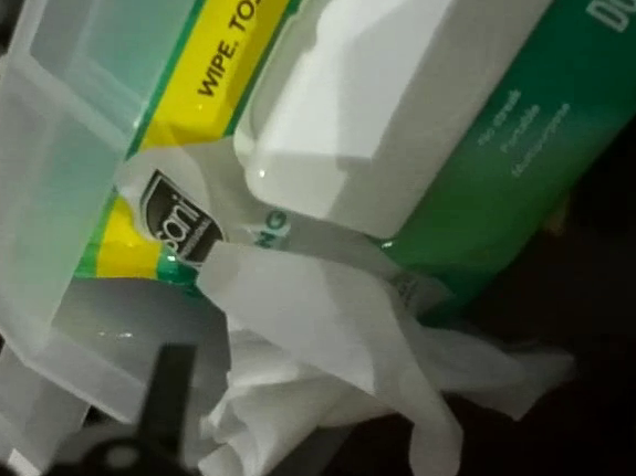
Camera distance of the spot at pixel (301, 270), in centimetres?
24.6
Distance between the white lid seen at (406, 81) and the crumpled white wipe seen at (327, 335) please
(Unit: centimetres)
7.5
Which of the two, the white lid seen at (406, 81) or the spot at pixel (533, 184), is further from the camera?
spot at pixel (533, 184)
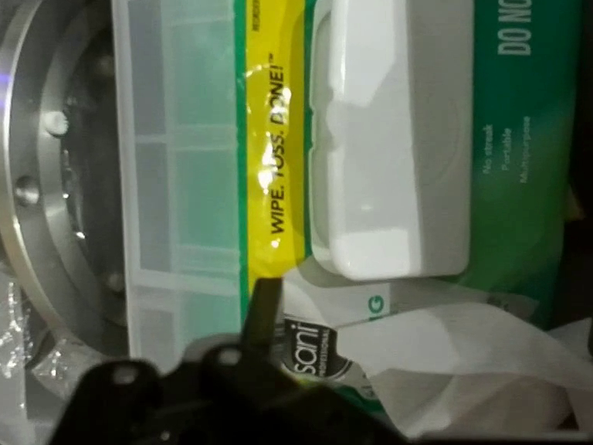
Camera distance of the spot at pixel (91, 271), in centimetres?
24.7
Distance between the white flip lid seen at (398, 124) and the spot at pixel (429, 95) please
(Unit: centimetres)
1.7
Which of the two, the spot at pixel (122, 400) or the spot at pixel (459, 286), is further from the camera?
spot at pixel (459, 286)
